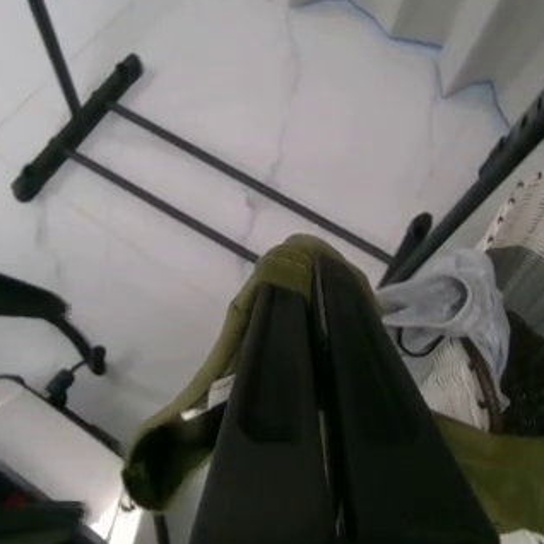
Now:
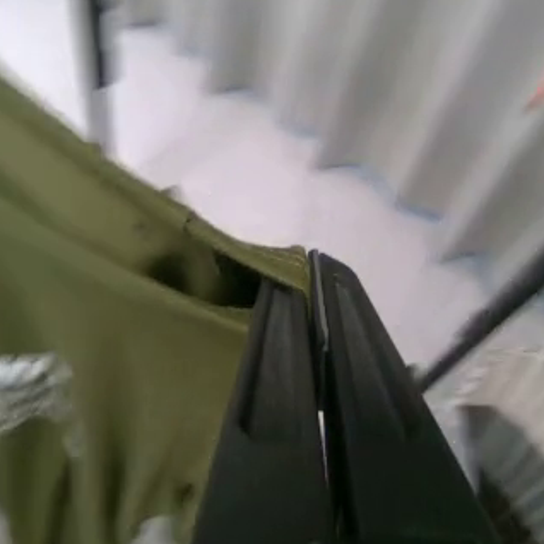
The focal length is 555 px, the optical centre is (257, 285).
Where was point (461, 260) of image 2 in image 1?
[468, 91]
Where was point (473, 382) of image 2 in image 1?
[501, 221]
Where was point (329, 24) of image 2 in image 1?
out of view
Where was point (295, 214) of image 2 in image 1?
[280, 66]
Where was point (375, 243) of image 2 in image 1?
[374, 86]
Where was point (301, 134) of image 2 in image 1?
out of view
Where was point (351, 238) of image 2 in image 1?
[346, 84]
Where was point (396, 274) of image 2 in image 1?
[400, 117]
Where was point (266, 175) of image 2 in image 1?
[241, 25]
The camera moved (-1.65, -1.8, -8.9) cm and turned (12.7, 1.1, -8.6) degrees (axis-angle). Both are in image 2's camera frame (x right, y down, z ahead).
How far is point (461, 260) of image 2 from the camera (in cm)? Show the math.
Match in image 1: (468, 91)
Lens distortion: small
With the camera's turn undone = (468, 91) rotated by (-12.7, -1.1, 8.6) degrees = (463, 252)
Shift in y = 252 - 260 = -8 px, too small to triangulate
Depth: about 146.6 cm
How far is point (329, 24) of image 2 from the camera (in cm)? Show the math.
Match in image 1: out of view, so can't triangulate
Depth: about 135.2 cm
